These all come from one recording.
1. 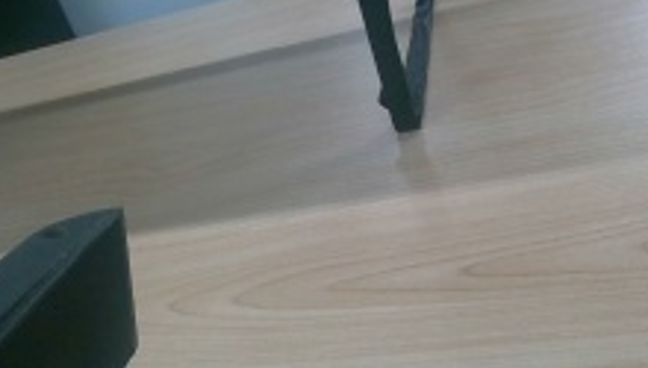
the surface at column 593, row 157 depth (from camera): 0.220 metres
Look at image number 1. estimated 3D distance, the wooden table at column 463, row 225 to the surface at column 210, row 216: 0.110 metres
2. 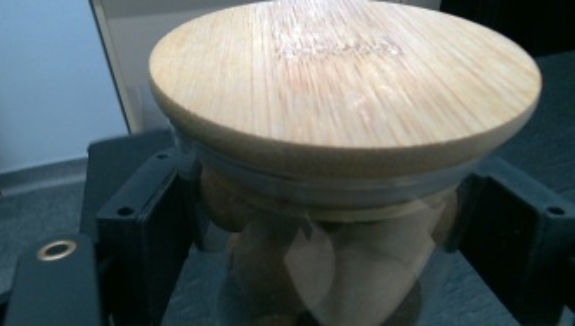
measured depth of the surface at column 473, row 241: 0.091 metres
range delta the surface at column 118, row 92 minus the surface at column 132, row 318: 1.321 metres
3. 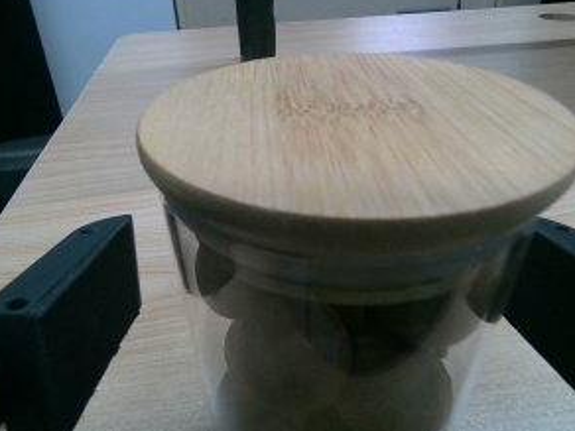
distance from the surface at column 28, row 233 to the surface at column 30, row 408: 0.165 metres
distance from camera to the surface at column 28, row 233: 0.202 metres
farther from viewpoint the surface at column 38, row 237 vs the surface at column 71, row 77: the surface at column 71, row 77
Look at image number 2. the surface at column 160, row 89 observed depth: 0.061 metres
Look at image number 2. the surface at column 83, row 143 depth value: 1.448 metres
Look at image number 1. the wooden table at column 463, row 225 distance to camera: 0.209 metres
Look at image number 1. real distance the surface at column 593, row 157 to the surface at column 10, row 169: 0.355 metres
